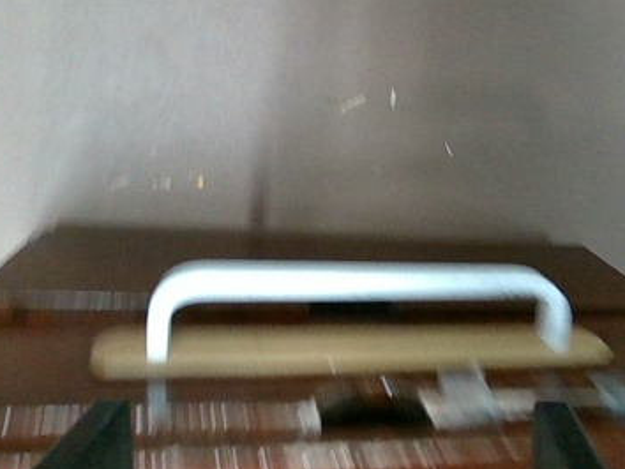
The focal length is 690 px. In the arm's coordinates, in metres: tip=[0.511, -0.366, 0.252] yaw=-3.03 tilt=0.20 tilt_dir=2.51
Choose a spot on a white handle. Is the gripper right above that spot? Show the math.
White handle: pixel (239, 281)
Spot straight below the gripper: (310, 271)
Error right in the picture: about -0.026 m
Error up in the picture: about -0.002 m
Picture right, in the arm's axes = (cos(yaw), sin(yaw)) = (cos(-3.03), sin(-3.03)) = (-0.994, -0.111)
Picture up, in the arm's axes = (-sin(yaw), cos(yaw)) = (0.111, -0.994)
Move = error right * picture right + error up * picture up = -0.026 * (-0.994, -0.111) + (-0.002) * (0.111, -0.994) = (0.026, 0.005) m
Target = tip + move = (0.511, -0.366) + (0.026, 0.005) = (0.537, -0.361) m
Distance to move = sqrt(0.026^2 + 0.005^2) = 0.026 m
Lined up (within 0.02 m)? 0.026 >= 0.02, so no
